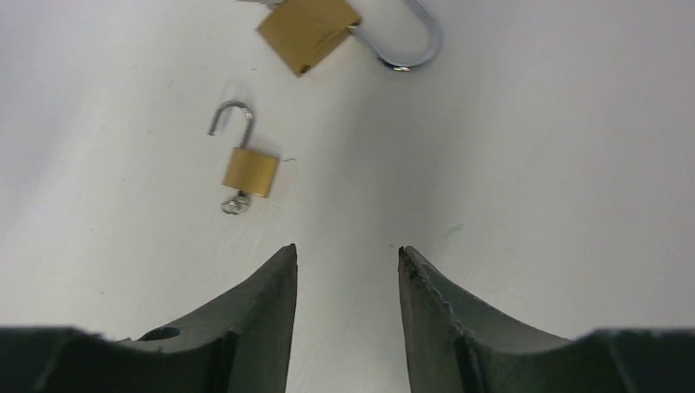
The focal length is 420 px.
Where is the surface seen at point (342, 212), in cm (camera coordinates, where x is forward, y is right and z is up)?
(32.1, -0.4, -1.2)

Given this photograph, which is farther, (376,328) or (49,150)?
(49,150)

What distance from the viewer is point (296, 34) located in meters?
0.322

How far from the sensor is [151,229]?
34.3cm

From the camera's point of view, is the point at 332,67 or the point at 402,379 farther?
the point at 332,67

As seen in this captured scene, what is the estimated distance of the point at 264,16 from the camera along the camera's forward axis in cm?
34.4

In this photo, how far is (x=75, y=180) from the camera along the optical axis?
0.358 meters

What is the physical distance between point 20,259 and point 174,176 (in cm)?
15.8

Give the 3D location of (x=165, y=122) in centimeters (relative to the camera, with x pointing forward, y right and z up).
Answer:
(35.0, -15.2, 6.1)

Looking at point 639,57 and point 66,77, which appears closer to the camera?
point 639,57

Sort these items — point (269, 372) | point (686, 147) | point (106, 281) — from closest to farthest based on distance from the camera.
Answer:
point (269, 372) → point (686, 147) → point (106, 281)

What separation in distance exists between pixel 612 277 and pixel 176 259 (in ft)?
1.075

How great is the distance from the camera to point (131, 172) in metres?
0.350

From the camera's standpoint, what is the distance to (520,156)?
30.4 cm

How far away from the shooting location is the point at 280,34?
0.325m

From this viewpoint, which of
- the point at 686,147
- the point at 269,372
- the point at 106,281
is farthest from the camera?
the point at 106,281

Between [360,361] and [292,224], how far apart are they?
0.380ft

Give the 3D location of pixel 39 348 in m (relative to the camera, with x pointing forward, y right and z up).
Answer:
(0.033, -0.025, -0.012)

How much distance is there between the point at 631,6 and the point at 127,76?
0.399 m

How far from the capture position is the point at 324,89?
33.1 centimetres

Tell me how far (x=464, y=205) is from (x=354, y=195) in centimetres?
8.2

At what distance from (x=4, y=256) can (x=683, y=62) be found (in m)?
0.560

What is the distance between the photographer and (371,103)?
0.324 metres
